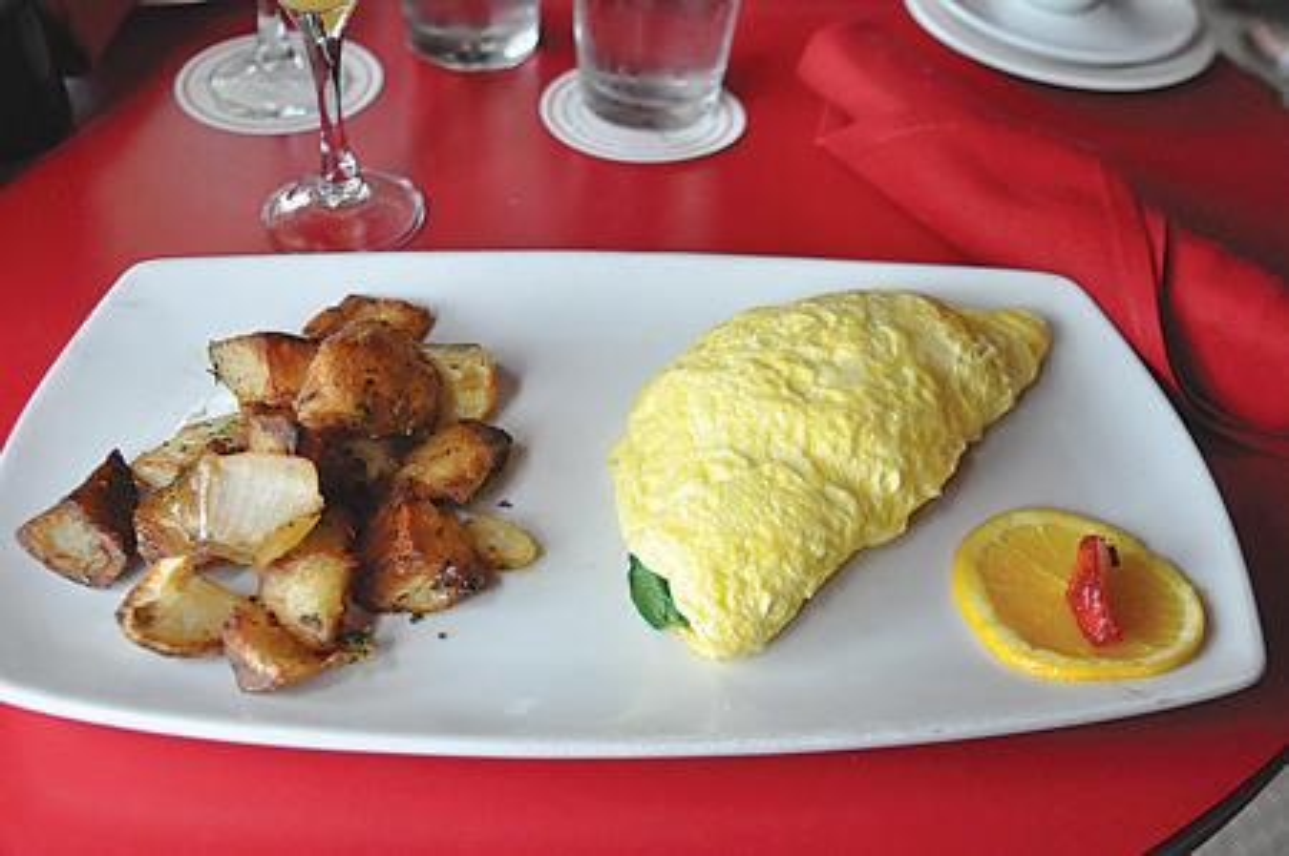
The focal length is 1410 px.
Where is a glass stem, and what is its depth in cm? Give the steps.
Pixel: (330, 110)
Edge pixels: (316, 12), (342, 204)
Size in the image = sqrt((342 - 316)^2 + (204 - 12)^2) = 194 px
Physical size: about 7.6 cm
Depth = focal length * physical size / size in the image = 1410 * 7.6 / 194 = 55.2 cm
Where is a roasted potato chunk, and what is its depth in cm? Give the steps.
Pixel: (370, 382)
Edge pixels: (305, 385), (439, 382)
Size in the image = sqrt((439 - 305)^2 + (385 - 382)^2) = 134 px
Physical size: about 3.9 cm
Depth = focal length * physical size / size in the image = 1410 * 3.9 / 134 = 41.0 cm
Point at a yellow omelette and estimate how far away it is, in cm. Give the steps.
Pixel: (806, 448)
Edge pixels: (645, 562), (1018, 310)
Size in the image = sqrt((1018 - 645)^2 + (562 - 310)^2) = 450 px
Physical size: about 13.5 cm
Depth = focal length * physical size / size in the image = 1410 * 13.5 / 450 = 42.3 cm
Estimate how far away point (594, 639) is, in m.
0.389
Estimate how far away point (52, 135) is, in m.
0.585
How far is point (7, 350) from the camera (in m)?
0.490
